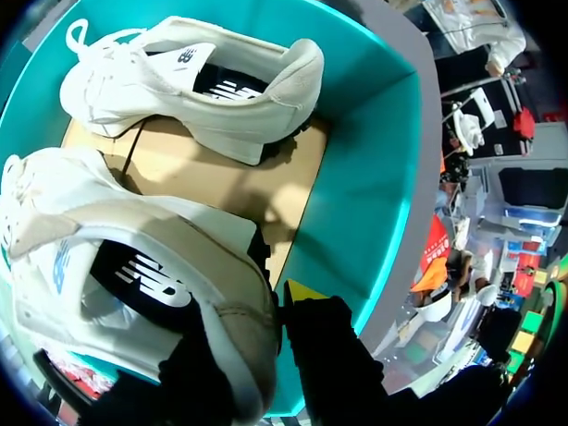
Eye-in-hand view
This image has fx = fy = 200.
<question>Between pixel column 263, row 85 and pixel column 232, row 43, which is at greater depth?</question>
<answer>pixel column 263, row 85</answer>
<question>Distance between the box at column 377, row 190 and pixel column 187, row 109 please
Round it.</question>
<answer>0.14 m</answer>
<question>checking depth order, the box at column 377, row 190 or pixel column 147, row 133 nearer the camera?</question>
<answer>the box at column 377, row 190</answer>
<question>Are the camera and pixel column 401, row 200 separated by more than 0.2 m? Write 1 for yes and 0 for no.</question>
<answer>0</answer>
